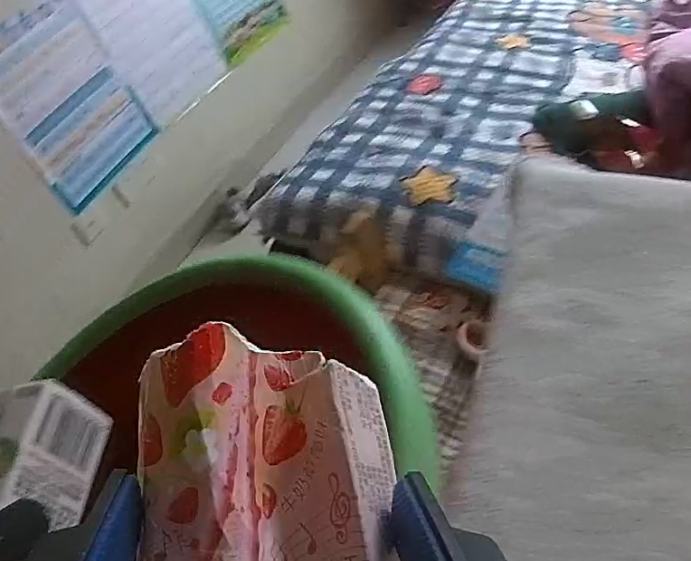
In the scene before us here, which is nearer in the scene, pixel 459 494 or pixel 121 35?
pixel 459 494

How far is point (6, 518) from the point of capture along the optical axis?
0.148 metres

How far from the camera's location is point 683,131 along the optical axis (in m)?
0.740

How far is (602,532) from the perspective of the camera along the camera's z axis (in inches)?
7.24

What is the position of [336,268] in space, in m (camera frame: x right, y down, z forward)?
(-0.013, -0.017, 0.767)

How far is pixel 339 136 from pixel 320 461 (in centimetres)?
99.3

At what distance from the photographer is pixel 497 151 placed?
3.006 feet

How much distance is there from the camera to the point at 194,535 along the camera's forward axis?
0.099 meters

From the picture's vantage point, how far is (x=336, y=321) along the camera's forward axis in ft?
0.734

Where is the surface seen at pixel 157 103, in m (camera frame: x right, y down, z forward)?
(-0.566, -0.567, 1.613)

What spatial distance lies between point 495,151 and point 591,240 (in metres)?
0.676

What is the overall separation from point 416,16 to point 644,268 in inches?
106.85

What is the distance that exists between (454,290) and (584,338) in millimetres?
581

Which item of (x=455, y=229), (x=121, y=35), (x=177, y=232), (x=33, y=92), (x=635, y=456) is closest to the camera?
(x=635, y=456)

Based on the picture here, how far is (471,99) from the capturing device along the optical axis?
1053mm

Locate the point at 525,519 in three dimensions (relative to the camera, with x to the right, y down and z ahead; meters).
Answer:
(0.074, 0.091, 0.197)

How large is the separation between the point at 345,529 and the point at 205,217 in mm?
1842

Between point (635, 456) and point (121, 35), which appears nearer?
point (635, 456)

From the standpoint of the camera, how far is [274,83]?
2036 mm

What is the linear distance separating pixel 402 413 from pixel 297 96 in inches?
83.76

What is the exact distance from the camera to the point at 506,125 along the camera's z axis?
3.173ft

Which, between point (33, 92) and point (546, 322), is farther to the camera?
point (33, 92)

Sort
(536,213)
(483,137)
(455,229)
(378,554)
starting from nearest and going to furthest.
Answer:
(378,554) → (536,213) → (455,229) → (483,137)
